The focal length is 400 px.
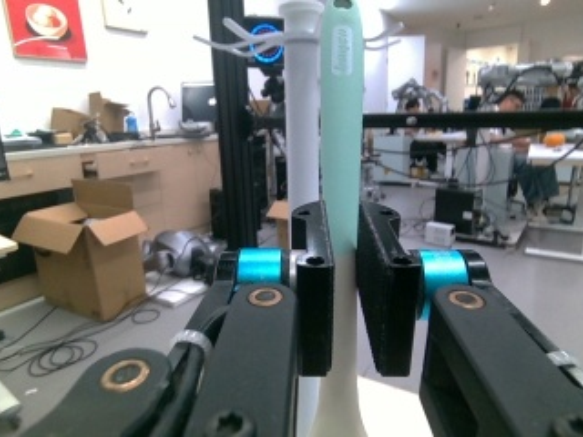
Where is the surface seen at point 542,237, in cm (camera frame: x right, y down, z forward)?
(192.1, 14.7, 295.2)

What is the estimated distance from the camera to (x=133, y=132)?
2.897 m

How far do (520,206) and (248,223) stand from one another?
2.919 metres

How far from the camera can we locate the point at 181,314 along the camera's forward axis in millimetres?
2020

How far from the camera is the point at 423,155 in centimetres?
507.9

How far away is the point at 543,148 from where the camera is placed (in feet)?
9.572

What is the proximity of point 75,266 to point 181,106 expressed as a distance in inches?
73.09

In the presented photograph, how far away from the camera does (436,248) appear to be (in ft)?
9.501

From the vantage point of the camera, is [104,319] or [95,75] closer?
[104,319]

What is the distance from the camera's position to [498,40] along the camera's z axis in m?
4.423

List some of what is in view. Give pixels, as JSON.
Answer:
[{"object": "mint-green utensil handle", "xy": [341, 137]}]

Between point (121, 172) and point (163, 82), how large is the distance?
107.0cm

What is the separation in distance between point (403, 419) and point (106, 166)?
2452 mm

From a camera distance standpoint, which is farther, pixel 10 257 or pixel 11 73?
pixel 11 73

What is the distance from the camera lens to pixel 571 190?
341.8 cm

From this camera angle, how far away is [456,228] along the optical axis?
2977 millimetres

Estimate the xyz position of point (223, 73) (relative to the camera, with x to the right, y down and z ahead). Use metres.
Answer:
(-0.216, -0.461, 1.264)

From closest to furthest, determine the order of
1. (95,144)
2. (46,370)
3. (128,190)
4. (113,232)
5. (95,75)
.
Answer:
(46,370) < (113,232) < (128,190) < (95,144) < (95,75)
